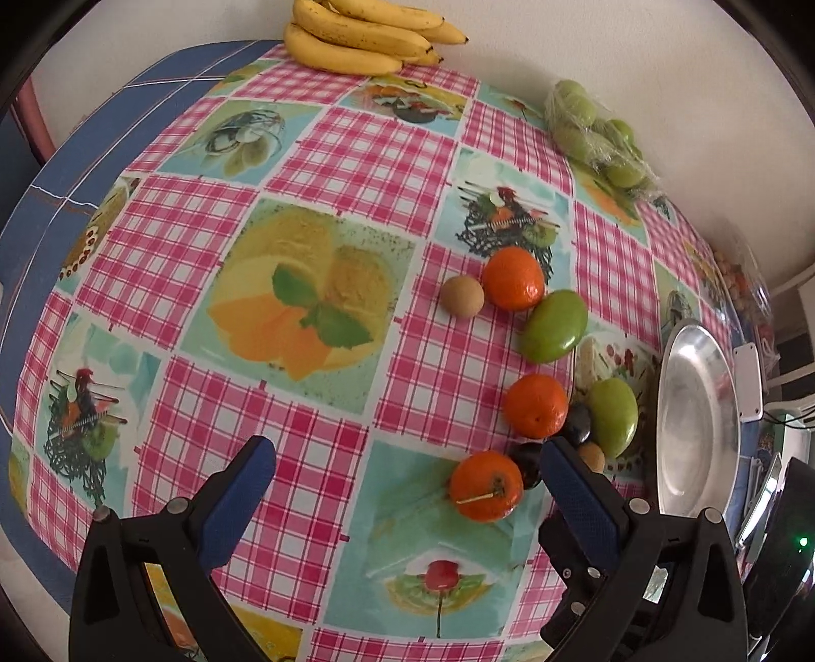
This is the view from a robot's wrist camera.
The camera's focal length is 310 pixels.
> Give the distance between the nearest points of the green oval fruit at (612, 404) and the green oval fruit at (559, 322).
1.1 inches
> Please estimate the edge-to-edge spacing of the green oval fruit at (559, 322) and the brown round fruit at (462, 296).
1.1 inches
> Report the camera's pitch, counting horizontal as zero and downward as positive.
67 deg
